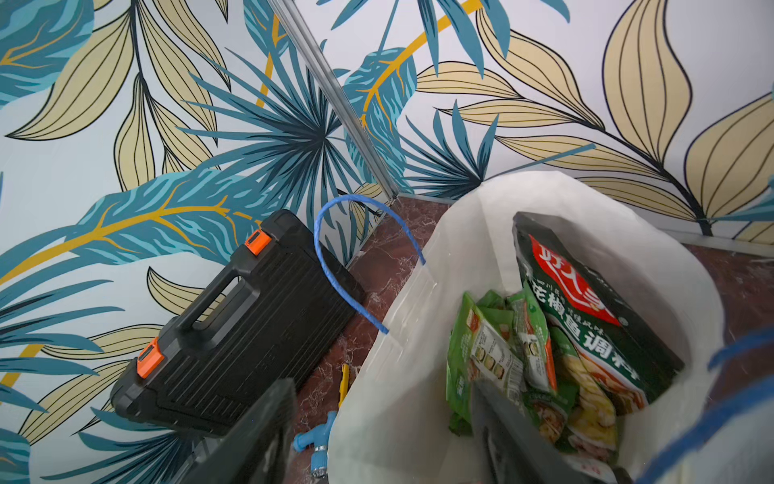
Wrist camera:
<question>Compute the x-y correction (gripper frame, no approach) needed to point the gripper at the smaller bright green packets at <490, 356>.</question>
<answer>14.5 centimeters to the right, 20.7 centimeters down.</answer>
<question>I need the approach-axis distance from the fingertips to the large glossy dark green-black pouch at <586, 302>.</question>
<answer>14.3 centimeters.</answer>
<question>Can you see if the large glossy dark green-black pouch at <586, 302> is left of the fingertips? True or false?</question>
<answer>False.</answer>
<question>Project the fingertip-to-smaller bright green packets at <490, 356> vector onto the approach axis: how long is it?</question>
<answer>19.8 centimeters.</answer>
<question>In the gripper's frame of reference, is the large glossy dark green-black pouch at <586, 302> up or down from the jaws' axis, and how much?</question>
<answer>7.7 centimeters down.</answer>
